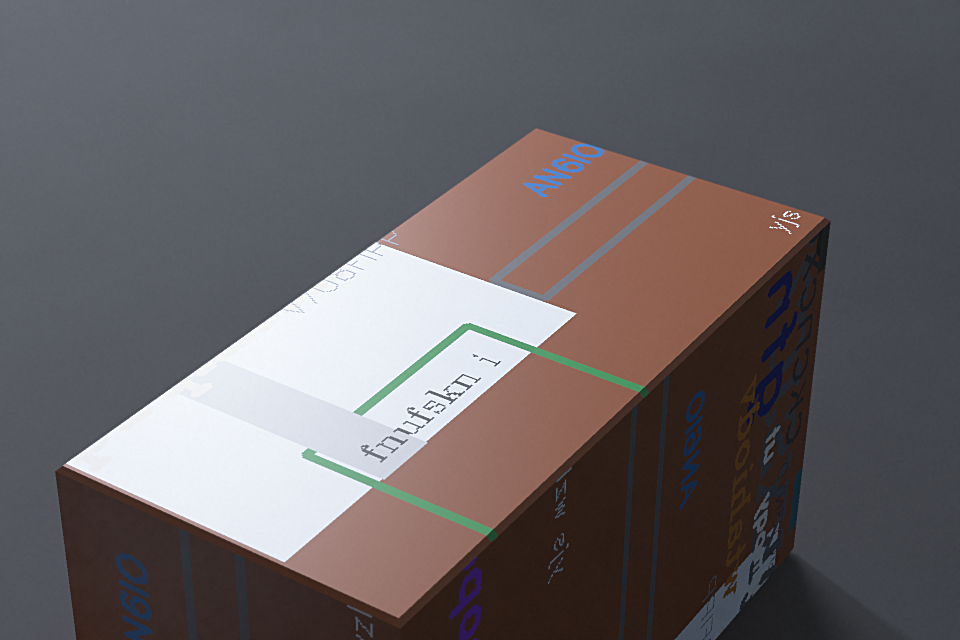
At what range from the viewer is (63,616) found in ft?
1.22

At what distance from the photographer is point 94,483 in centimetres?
28.6

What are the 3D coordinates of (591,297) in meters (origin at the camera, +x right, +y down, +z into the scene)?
(0.017, -0.004, 0.327)

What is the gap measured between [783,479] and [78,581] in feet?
0.43

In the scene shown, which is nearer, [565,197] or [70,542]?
[70,542]

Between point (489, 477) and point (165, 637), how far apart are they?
0.05m

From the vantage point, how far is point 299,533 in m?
0.28

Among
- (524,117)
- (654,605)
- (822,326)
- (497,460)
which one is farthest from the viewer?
(524,117)

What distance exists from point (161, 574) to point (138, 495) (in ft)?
0.04

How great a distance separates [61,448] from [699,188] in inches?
5.54

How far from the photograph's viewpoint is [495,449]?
0.29 metres

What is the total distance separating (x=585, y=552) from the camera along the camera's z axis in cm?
30.5

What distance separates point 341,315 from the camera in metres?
0.32

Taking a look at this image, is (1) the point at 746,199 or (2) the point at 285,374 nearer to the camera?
(2) the point at 285,374

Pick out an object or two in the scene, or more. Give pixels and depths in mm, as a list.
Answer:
- box (480, 427): 298 mm

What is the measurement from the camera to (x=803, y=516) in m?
0.40

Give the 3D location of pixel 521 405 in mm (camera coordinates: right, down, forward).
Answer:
(6, 12, 302)

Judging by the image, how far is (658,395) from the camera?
12.20 inches
